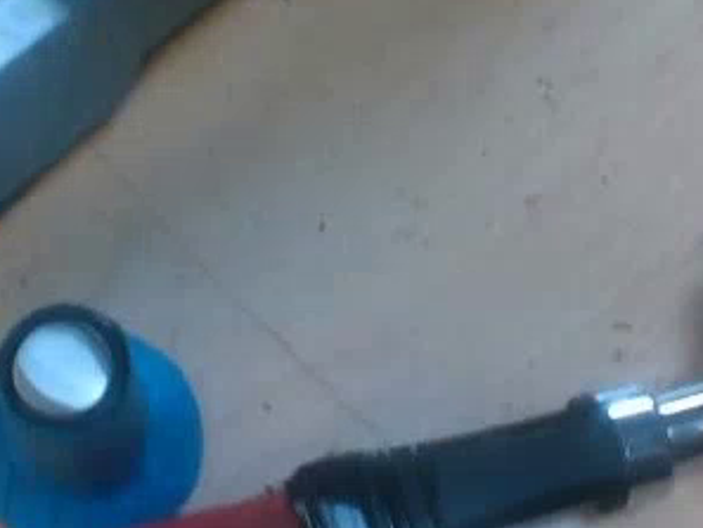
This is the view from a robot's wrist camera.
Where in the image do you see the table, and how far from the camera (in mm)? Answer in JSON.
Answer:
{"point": [533, 100], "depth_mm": 360}
